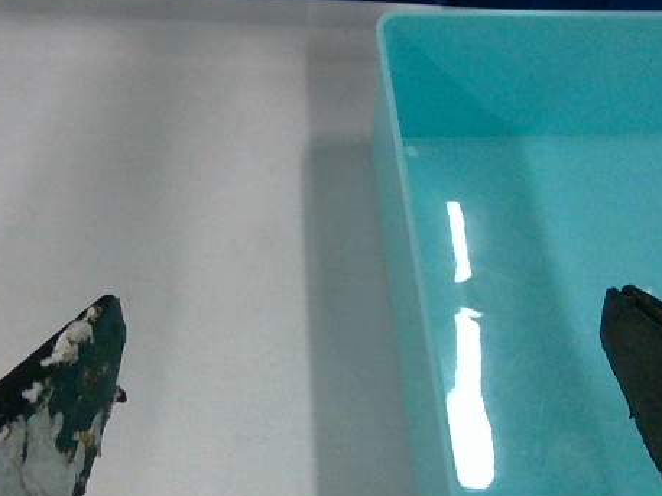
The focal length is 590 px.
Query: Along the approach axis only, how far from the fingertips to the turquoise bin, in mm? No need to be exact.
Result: 257 mm.
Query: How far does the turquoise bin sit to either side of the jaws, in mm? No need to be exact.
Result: Right: 155 mm.
